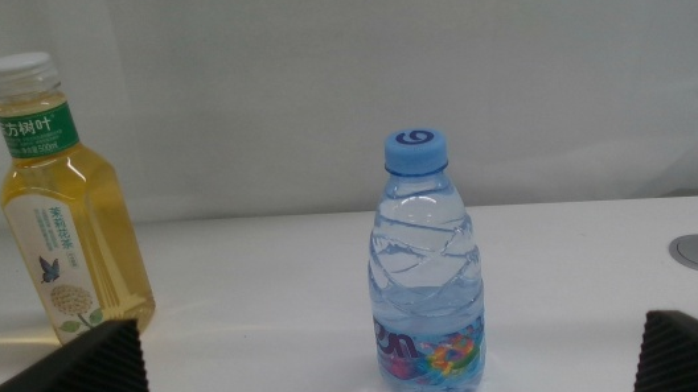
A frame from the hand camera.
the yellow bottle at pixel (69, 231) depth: 38.7 centimetres
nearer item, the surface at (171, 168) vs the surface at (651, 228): The surface at (651, 228)
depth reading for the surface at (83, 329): 42.5 centimetres
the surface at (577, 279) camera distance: 45.6 centimetres
